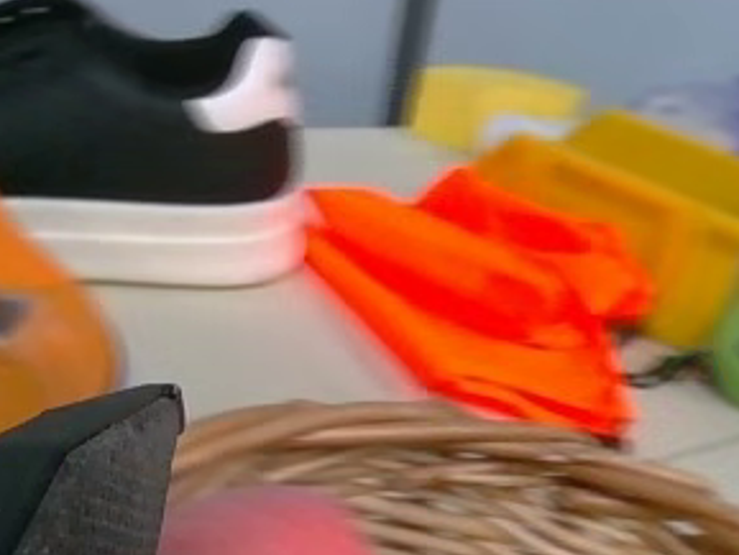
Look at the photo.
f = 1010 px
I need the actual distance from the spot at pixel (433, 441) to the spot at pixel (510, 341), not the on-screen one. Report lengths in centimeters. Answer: Estimated: 24.8 centimeters.
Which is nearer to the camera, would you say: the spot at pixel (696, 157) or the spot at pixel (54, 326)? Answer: the spot at pixel (54, 326)
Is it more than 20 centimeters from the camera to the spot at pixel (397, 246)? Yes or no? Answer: yes
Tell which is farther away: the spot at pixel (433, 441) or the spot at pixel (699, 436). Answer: The spot at pixel (699, 436) is the more distant one.
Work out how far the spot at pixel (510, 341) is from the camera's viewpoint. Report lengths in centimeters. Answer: Its depth is about 46.0 centimeters.
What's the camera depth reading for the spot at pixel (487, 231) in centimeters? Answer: I'd say 50.4 centimeters.
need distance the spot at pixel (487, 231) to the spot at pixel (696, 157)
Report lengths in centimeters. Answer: Looks like 16.1 centimeters.
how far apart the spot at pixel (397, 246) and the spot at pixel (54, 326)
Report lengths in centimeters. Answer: The distance is about 21.0 centimeters.
